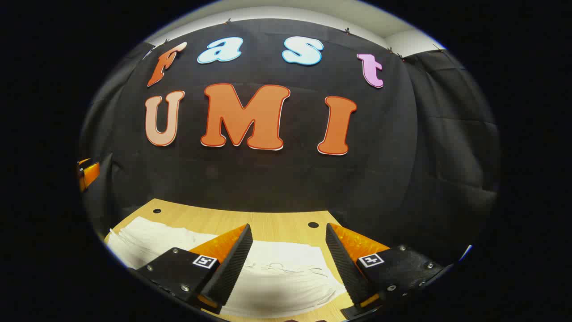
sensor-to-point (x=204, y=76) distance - 41.5 cm
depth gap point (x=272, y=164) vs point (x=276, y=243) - 15.6 cm
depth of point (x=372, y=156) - 69.8 cm
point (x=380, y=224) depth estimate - 71.5 cm
